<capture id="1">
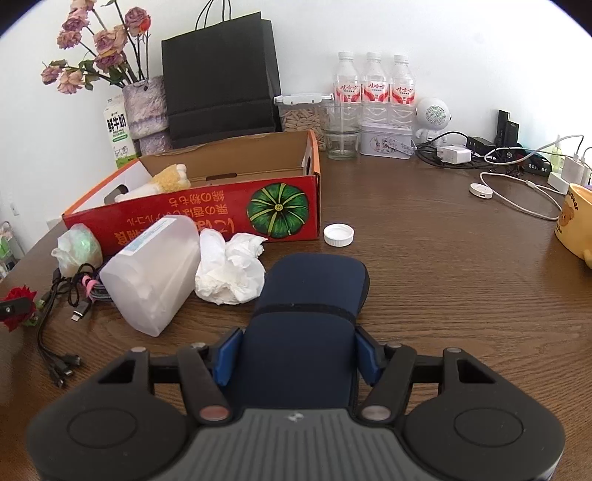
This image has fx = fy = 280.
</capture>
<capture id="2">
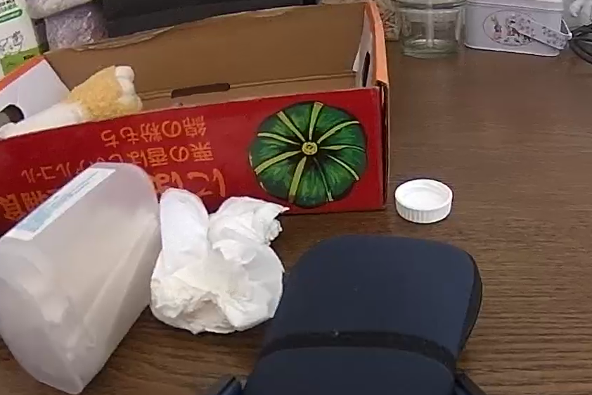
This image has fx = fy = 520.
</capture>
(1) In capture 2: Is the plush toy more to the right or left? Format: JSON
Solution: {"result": "left"}
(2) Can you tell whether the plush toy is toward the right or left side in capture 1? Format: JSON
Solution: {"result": "left"}
